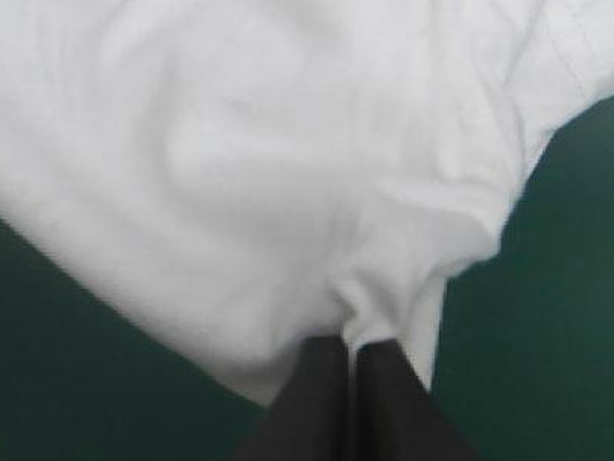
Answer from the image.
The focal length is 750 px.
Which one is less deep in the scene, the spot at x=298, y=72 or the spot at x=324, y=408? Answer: spot at x=324, y=408
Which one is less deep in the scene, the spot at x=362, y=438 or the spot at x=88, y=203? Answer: spot at x=362, y=438
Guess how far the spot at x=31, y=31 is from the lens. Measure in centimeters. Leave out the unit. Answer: 17.2
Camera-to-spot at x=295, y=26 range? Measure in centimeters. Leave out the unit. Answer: 16.0
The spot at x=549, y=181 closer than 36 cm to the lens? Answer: Yes
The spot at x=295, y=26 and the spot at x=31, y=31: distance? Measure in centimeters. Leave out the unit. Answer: 6.1
